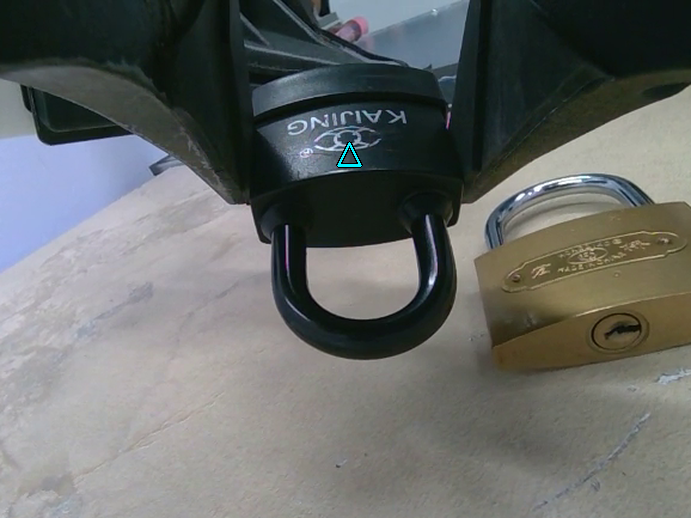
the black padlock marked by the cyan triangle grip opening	2.0 in
